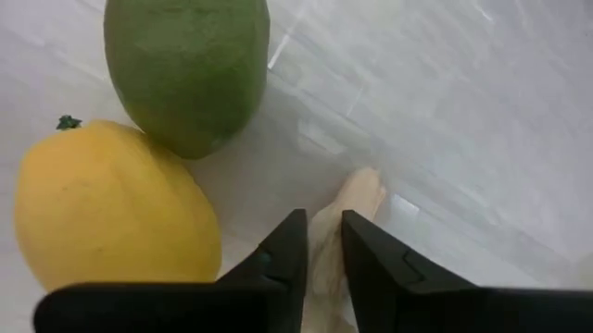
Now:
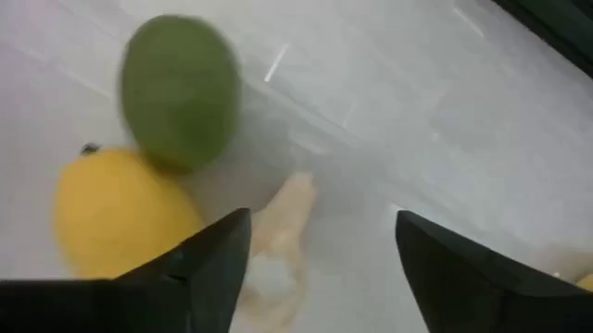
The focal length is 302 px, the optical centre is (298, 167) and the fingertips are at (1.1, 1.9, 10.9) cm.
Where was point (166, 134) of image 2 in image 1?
[171, 101]
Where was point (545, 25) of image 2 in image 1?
out of view
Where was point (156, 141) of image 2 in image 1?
[157, 110]
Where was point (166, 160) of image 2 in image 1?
[169, 140]
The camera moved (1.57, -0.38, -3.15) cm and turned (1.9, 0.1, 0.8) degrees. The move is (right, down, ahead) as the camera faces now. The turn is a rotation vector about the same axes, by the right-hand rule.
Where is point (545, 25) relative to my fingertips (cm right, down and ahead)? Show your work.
In image 1: out of view, so can't triangulate
Depth ≈ 15.1 cm
Right of the camera ≈ 12.5 cm
Down from the camera ≈ -7.2 cm
From the fingertips = (right, down, depth) - fingertips = (12.5, -7.2, 15.1) - (1.1, 1.9, 10.9) = (11.4, -9.1, 4.2) cm
Between the fingers? no
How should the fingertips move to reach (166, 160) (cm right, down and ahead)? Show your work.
In image 1: (169, 140)
Lens distortion: small
Without the rotation = (169, 140) rotated by (-1.9, -0.1, -0.8) degrees = (168, 152)
Disparity in y = 152 - 160 = -8 px, too small to triangulate
Depth ≈ 10.8 cm
Right of the camera = (x - centre x) * depth / focal length = (166 - 298) * 10.8 / 302 = -4.7 cm
Down from the camera = (y - centre y) * depth / focal length = (160 - 167) * 10.8 / 302 = -0.3 cm
From the fingertips = (right, down, depth) - fingertips = (-4.7, -0.3, 10.8) - (1.1, 1.9, 10.9) = (-5.8, -2.2, -0.1) cm
Between the fingers? no
